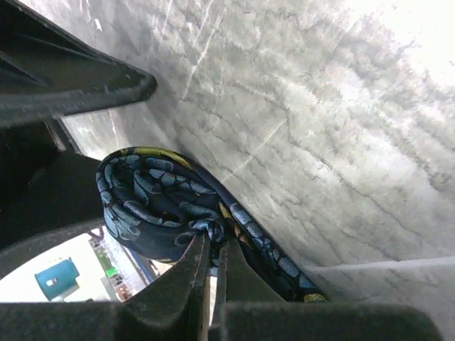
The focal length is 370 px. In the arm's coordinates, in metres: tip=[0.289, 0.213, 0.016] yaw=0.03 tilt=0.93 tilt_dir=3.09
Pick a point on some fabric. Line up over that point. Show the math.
Fabric: at (167, 201)
Where the gripper would land: (234, 230)
Gap right in the image ≈ -0.018 m
Gap up in the image ≈ 0.015 m
Image right, in the arm's axes = (cos(yaw), sin(yaw)) = (cos(0.03), sin(0.03)) = (1.000, 0.030)
Image up, in the arm's axes = (-sin(yaw), cos(yaw)) = (-0.030, 1.000)
Move = gap right × image right + gap up × image up = -0.018 × (1.000, 0.030) + 0.015 × (-0.030, 1.000) = (-0.018, 0.014) m
Goal = tip + move = (0.289, 0.213) + (-0.018, 0.014) = (0.271, 0.227) m
Length of the move = √((-0.018)² + 0.014²) = 0.023 m
Already lined up (within 0.02 m)? 0.023 ≥ 0.02, so no
